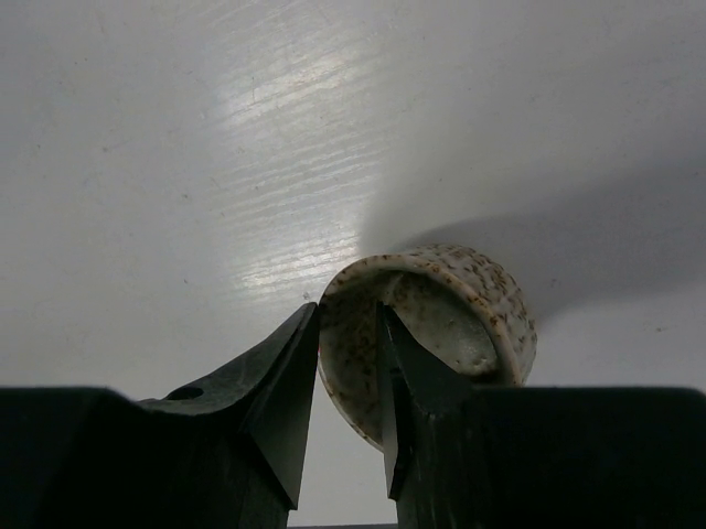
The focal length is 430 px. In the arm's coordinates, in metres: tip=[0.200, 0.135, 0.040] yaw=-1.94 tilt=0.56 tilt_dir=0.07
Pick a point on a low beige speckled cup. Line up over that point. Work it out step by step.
Low beige speckled cup: at (437, 300)
Where the gripper would land: (349, 310)
Gap right in the picture ≈ 0.028 m
Gap up in the picture ≈ -0.005 m, after correcting for the viewing angle (in raw pixels, the point is above the landing spot)
Picture right, in the arm's axes = (cos(yaw), sin(yaw)) = (cos(-1.94), sin(-1.94)) = (-0.361, -0.933)
Picture up, in the arm's axes = (-sin(yaw), cos(yaw)) = (0.933, -0.361)
Move = gap right × picture right + gap up × picture up = 0.028 × (-0.361, -0.933) + (-0.005) × (0.933, -0.361) = (-0.015, -0.024) m
Goal = tip + move = (0.200, 0.135) + (-0.015, -0.024) = (0.185, 0.111) m
Distance to move = √((-0.015)² + (-0.024)²) = 0.028 m
Lined up before the move (within 0.02 m)? 0.028 ≥ 0.02, so no
